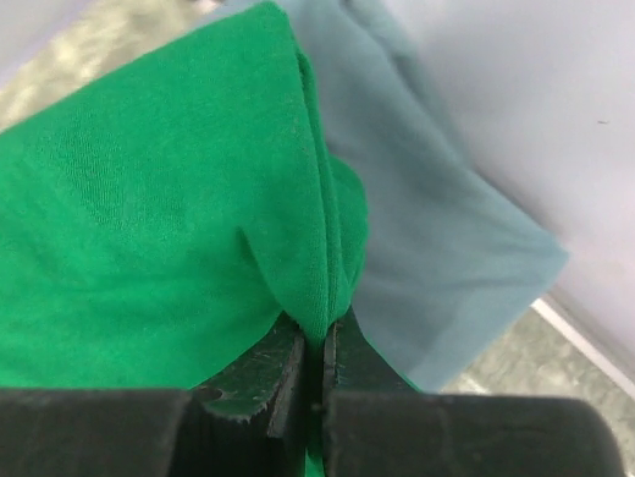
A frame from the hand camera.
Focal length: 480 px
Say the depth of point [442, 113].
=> 9.7 in
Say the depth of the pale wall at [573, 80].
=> 7.1 in
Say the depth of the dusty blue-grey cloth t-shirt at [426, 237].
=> 9.4 in
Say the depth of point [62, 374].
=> 6.7 in
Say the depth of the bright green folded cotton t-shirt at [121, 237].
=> 6.3 in
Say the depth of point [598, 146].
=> 7.7 in
